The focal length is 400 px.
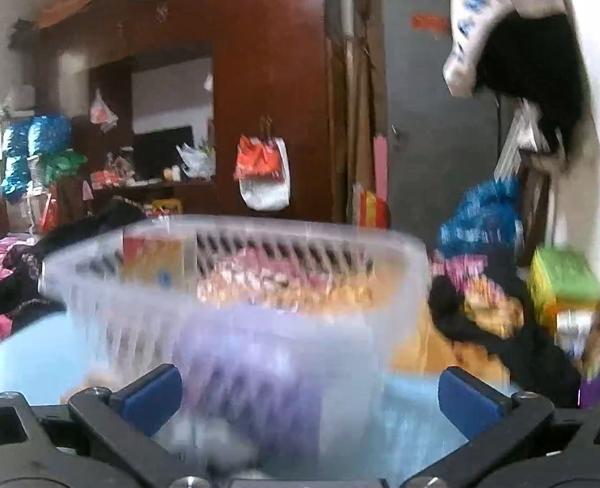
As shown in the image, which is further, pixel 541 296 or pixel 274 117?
pixel 274 117

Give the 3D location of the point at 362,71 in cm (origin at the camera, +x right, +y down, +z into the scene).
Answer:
(42.1, -119.1, 257.9)

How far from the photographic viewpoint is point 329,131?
236.4cm

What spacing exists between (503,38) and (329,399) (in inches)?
47.36

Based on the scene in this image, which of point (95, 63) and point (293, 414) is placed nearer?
point (293, 414)

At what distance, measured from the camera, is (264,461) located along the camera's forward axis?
24.2 centimetres

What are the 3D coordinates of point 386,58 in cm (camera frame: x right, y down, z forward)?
(55.6, -122.4, 241.9)

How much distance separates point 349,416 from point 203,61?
10.394 ft

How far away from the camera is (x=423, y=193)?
2.567 meters

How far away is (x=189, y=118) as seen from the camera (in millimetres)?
3015

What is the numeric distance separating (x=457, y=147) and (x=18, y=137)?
3.344 meters

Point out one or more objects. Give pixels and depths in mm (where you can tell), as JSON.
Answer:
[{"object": "brown wardrobe", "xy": [274, 90], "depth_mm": 2386}, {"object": "clear plastic basket", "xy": [402, 279]}, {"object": "green box", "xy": [559, 279], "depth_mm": 941}]

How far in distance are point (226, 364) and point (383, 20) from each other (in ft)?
8.906

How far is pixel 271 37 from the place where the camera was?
2304 mm

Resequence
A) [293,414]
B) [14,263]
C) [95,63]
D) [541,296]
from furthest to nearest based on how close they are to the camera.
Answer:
[95,63], [14,263], [541,296], [293,414]

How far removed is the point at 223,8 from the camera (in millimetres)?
2334

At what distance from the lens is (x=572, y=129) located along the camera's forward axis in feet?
3.559

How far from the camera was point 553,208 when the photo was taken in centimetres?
131.0
